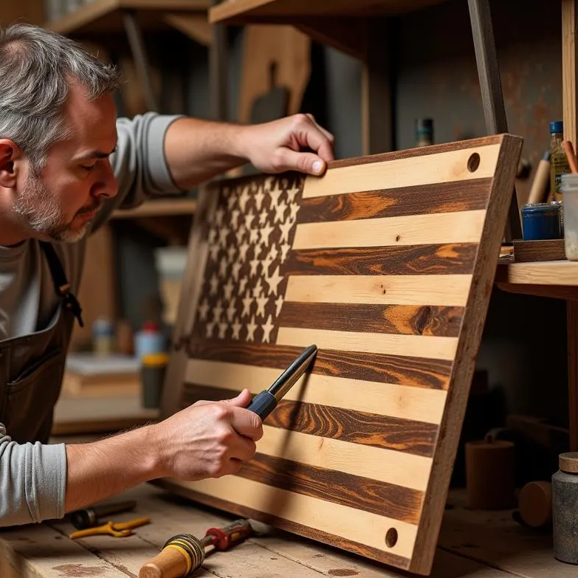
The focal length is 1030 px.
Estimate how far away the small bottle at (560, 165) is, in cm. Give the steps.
Edges: (557, 120), (560, 199)
Physical size across the view ≈ 11.7 cm
Size in pixels = √((560 - 557)² + (199 - 120)²) = 79 px
Depth = focal length · physical size / size in pixels = 1030 · 11.7 / 79 = 152.5 cm
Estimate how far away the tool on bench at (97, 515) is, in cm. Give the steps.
Edges: (70, 523), (136, 503)
Physical size across the view ≈ 11.6 cm
Size in pixels = √((136 - 70)² + (523 - 503)²) = 69 px
Depth = focal length · physical size / size in pixels = 1030 · 11.6 / 69 = 173.2 cm
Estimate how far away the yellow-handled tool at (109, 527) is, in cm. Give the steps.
Edges: (70, 533), (148, 524)
Physical size across the view ≈ 12.6 cm
Size in pixels = √((148 - 70)² + (533 - 524)²) = 79 px
Depth = focal length · physical size / size in pixels = 1030 · 12.6 / 79 = 164.3 cm
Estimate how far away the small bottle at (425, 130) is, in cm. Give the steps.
Edges: (425, 117), (425, 146)
Physical size across the view ≈ 5.0 cm
Size in pixels = 146 - 117 = 29 px
Depth = focal length · physical size / size in pixels = 1030 · 5.0 / 29 = 177.6 cm
